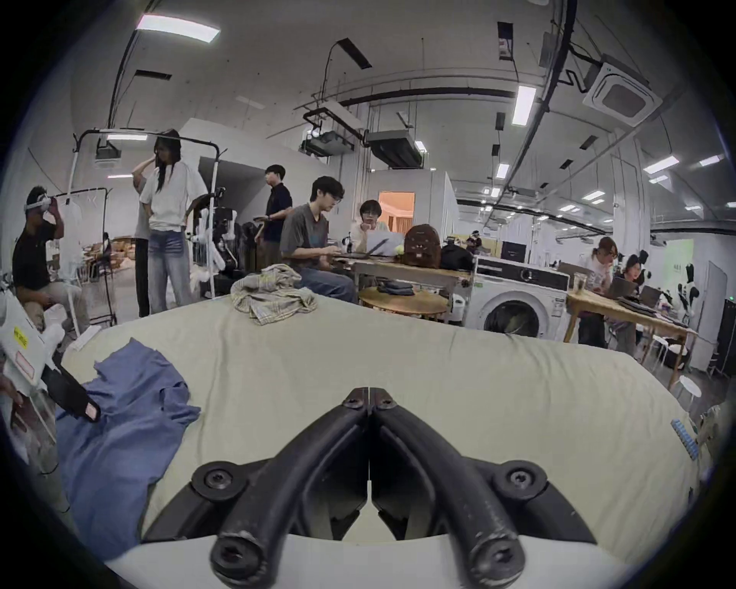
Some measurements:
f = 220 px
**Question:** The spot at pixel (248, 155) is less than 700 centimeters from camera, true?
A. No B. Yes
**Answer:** B

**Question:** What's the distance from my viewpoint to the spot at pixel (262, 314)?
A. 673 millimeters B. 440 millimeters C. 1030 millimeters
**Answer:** A

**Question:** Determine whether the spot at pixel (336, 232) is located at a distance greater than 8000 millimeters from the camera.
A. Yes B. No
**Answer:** B

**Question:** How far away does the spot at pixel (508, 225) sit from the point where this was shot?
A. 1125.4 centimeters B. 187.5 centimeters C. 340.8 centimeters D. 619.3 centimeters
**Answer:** D

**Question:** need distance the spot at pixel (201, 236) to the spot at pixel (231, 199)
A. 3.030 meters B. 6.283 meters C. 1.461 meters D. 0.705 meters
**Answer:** A

